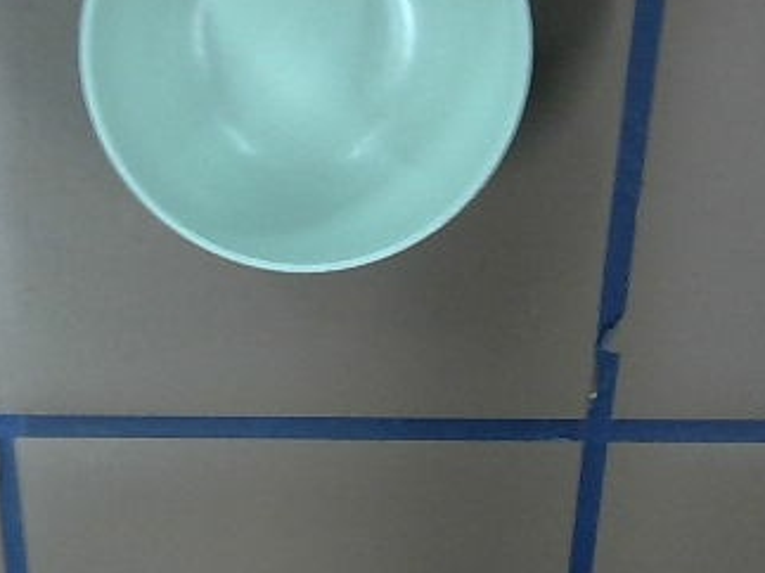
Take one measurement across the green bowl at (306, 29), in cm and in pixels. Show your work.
Physical span ≈ 13.4 cm
Opposite edges: (81, 46), (531, 46)
Span in the image = 531 − 81 = 450 px
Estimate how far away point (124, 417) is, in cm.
43.7
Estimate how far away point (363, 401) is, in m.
0.43
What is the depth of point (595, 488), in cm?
44.2
